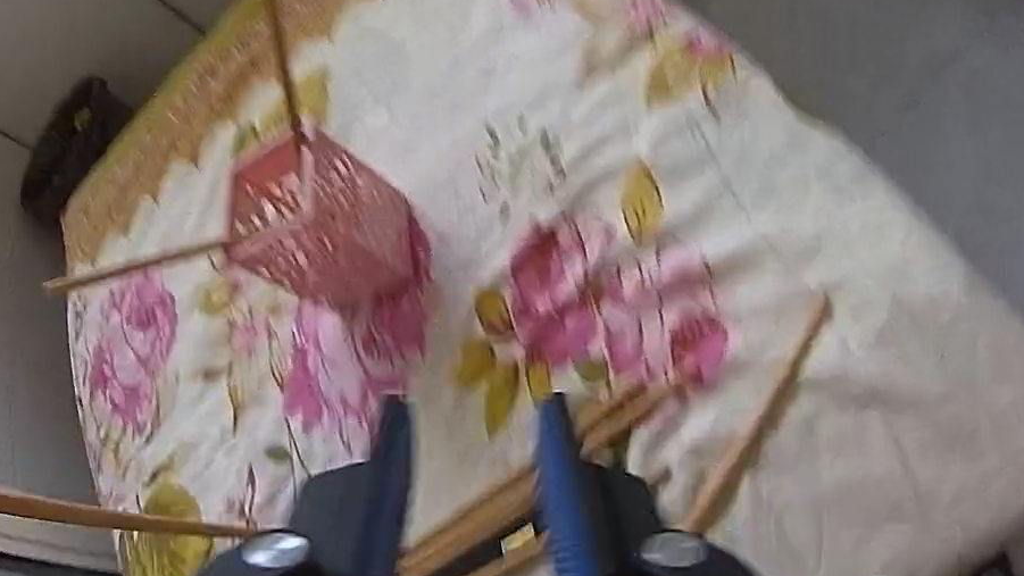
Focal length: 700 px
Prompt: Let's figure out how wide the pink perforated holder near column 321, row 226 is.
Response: 9.1 centimeters

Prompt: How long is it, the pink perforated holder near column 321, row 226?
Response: 13.0 centimeters

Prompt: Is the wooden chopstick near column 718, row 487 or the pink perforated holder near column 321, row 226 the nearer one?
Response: the wooden chopstick

